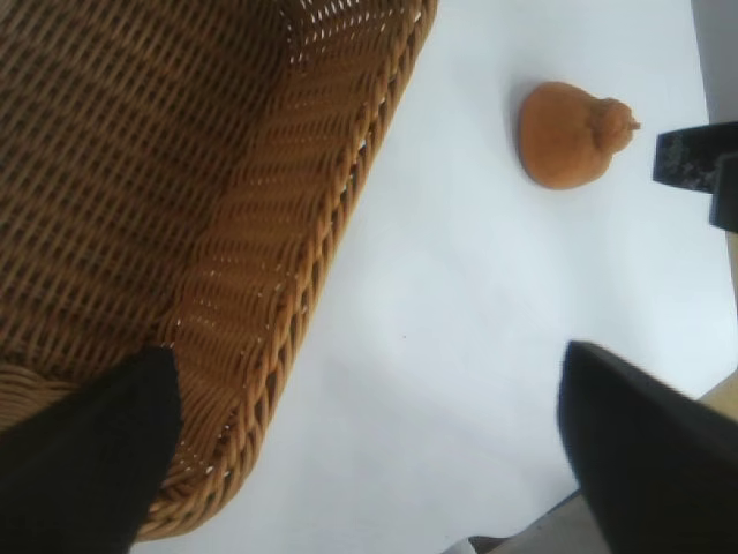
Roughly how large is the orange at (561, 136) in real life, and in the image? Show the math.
Actual size ≈ 7.6 cm
Edges: (517, 122), (615, 154)
Size in pixels = sqrt((615 - 517)^2 + (154 - 122)^2) = 103 px
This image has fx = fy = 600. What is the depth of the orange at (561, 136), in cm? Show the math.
Distance from the camera = focal length * actual size / size in pixels = 600 * 7.6 / 103 = 44.3 cm
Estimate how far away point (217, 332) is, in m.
0.260
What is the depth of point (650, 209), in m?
0.575
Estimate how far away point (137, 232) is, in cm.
28.9
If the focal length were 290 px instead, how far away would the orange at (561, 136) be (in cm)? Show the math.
Distance from the camera = focal length * actual size / size in pixels = 290 * 7.6 / 103 = 21.4 cm
